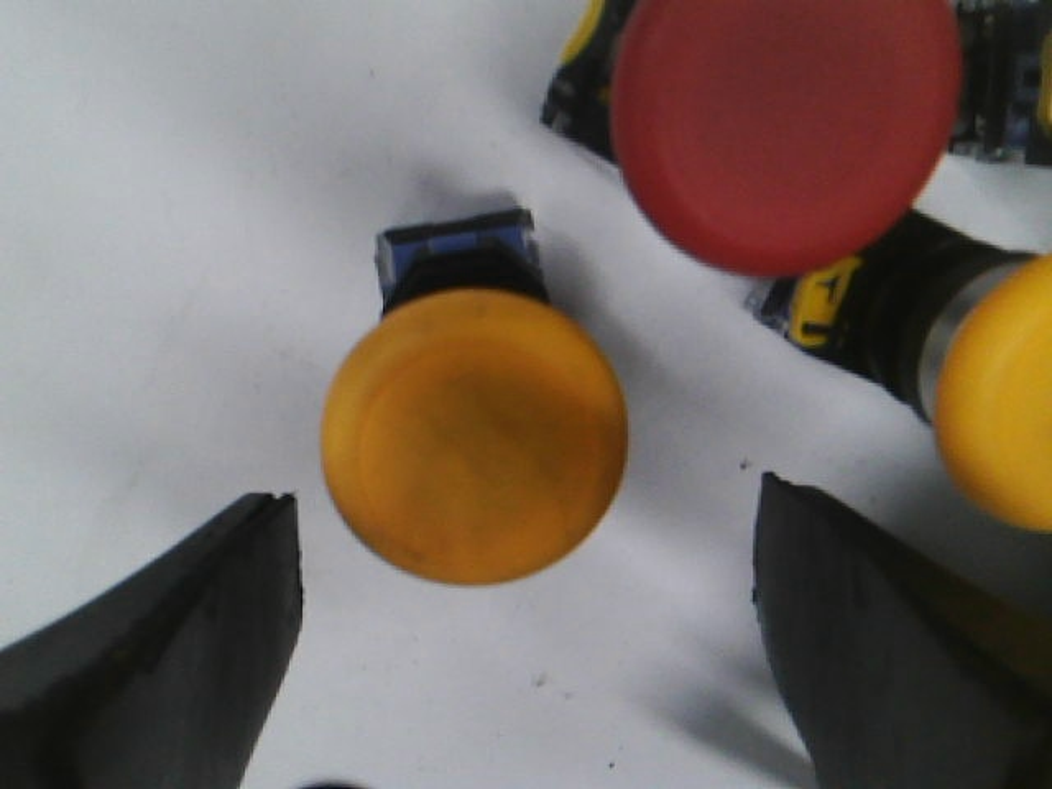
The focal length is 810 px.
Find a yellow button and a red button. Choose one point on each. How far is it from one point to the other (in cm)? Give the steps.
Yellow button: at (474, 434), depth ≈ 9.7 cm
Red button: at (788, 124), depth ≈ 8.9 cm
Difference in the image plane ≈ 4.9 cm
Depth difference = 9.7 - 8.9 = 0.8 cm
Total distance = sqrt(difference in the image plane^2 + depth difference^2) = sqrt(4.9^2 + 0.8^2) = 5.0 cm
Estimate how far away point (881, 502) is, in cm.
19.3
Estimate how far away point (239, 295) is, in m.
0.165
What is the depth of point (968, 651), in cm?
7.4
